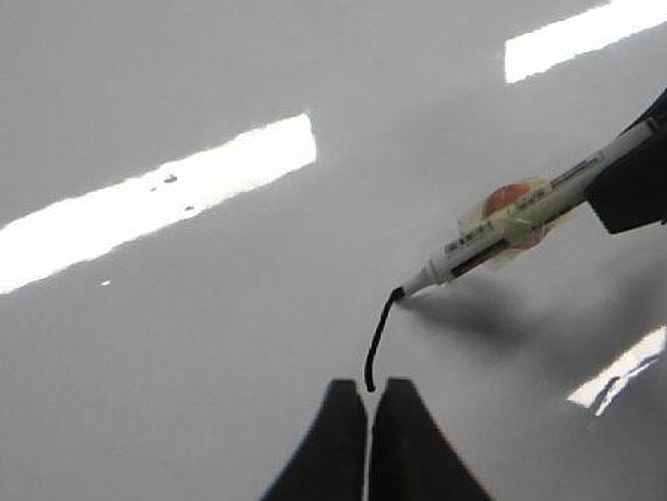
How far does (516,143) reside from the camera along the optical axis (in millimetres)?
390

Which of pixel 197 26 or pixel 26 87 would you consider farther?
pixel 197 26

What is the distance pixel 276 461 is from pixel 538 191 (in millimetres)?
145

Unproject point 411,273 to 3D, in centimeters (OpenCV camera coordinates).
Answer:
(3.5, 1.1, 33.4)

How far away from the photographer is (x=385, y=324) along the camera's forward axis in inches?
12.56

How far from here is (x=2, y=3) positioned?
33.5 centimetres

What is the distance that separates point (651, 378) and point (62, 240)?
269 mm

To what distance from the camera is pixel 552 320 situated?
0.35m

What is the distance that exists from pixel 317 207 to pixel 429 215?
56mm

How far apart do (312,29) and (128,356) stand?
0.643ft

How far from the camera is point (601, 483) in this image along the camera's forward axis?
31.5cm

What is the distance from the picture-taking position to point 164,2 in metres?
0.36

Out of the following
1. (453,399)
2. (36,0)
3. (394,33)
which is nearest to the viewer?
(453,399)

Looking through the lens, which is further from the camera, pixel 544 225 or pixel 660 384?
pixel 660 384

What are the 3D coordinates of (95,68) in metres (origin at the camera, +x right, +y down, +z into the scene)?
(-0.106, -0.081, 0.334)

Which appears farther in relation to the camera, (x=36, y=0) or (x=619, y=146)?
(x=36, y=0)

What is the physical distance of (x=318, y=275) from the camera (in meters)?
0.32

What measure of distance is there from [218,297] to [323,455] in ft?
0.72

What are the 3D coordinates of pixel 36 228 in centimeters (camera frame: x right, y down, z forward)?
(-11.5, -0.9, 29.4)

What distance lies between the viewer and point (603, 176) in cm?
27.3

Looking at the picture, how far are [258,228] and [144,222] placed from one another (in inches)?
1.85

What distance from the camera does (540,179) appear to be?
1.258 feet

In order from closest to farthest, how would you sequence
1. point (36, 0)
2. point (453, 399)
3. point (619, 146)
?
point (619, 146) → point (453, 399) → point (36, 0)
